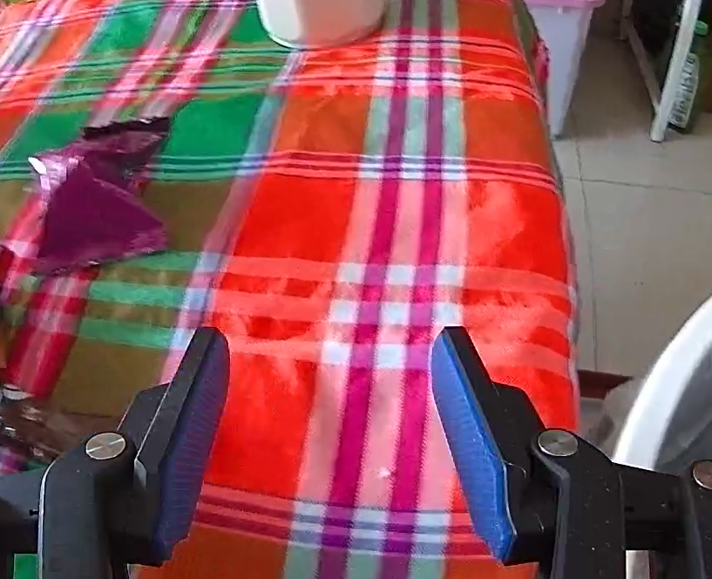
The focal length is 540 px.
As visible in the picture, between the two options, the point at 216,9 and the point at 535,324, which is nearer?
the point at 535,324

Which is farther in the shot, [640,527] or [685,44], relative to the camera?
[685,44]

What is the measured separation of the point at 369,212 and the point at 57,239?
0.120 meters

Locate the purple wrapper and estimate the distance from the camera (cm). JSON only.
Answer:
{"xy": [97, 202], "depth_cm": 17.9}

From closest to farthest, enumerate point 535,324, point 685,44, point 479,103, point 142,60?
point 535,324
point 479,103
point 142,60
point 685,44

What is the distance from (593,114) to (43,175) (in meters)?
1.040

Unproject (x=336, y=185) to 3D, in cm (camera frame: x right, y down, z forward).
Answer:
(-0.7, -4.1, 20.9)

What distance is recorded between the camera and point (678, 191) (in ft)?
2.772

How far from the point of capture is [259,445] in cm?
15.3

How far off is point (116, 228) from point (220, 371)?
0.345 ft

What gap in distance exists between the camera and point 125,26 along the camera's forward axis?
31.3 cm

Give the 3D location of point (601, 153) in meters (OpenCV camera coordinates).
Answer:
(0.465, -0.241, 0.910)

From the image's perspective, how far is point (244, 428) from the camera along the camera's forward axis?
6.12 inches

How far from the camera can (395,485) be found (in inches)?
5.66

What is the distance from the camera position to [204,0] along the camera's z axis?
0.318 meters

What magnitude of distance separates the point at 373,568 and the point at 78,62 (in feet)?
1.096

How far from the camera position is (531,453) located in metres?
0.081

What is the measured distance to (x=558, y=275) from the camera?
182 mm
